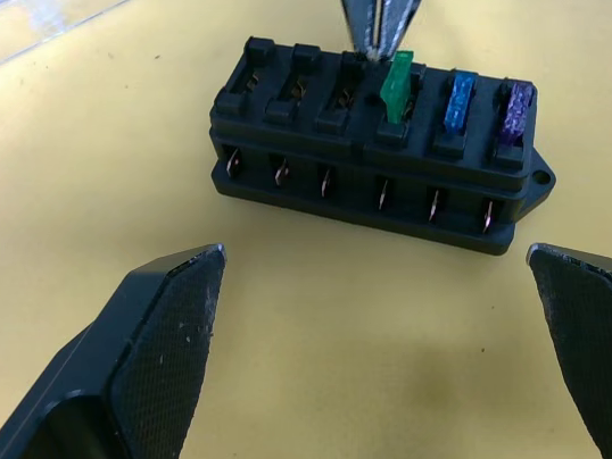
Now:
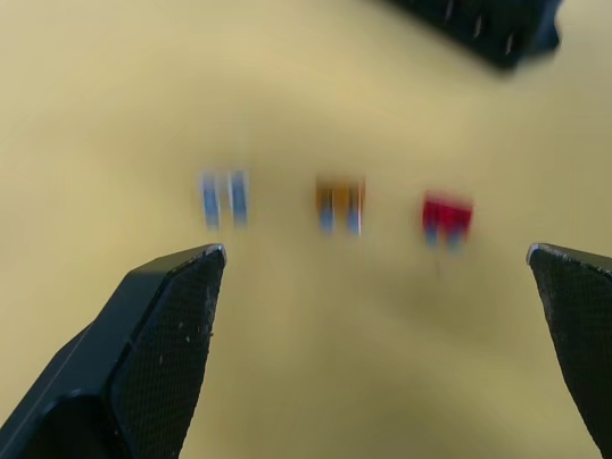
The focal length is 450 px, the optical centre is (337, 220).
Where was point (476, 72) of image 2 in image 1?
hidden
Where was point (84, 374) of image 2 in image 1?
on the gripper
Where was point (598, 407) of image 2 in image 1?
on the gripper
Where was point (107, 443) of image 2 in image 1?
on the gripper
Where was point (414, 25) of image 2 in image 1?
hidden
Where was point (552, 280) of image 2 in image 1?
on the gripper
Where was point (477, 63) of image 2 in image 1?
hidden
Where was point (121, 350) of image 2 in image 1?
on the gripper
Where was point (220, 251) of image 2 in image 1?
on the gripper
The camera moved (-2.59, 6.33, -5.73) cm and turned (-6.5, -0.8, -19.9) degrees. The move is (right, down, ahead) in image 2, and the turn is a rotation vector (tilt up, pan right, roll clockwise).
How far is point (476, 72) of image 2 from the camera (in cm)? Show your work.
In image 1: hidden, so can't triangulate
Estimated depth ~ 22.5 cm
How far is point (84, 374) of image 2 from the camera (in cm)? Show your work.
In image 1: it moves with the camera, so can't triangulate
Estimated depth ~ 5.7 cm
